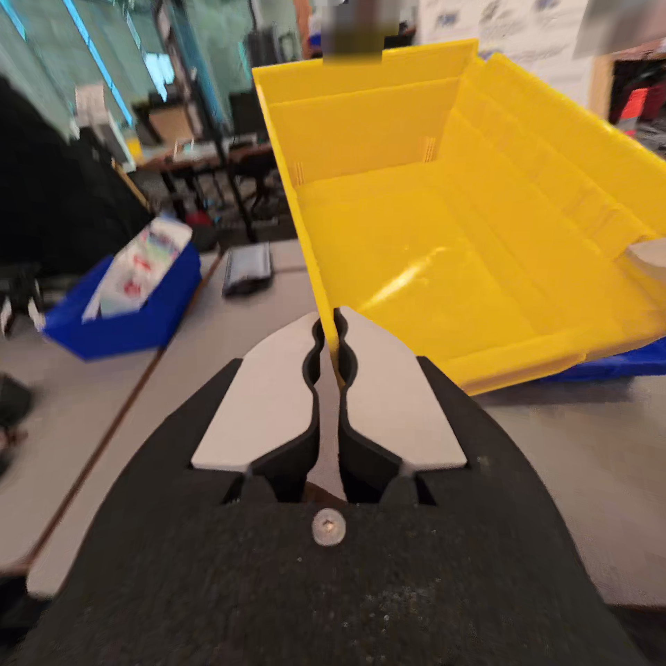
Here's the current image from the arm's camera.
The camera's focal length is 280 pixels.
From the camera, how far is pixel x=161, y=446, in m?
0.067
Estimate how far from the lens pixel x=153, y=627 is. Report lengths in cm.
3.9
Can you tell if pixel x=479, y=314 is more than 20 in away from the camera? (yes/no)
no
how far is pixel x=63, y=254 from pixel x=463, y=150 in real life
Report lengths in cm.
104.5
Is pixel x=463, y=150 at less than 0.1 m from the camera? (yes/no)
no
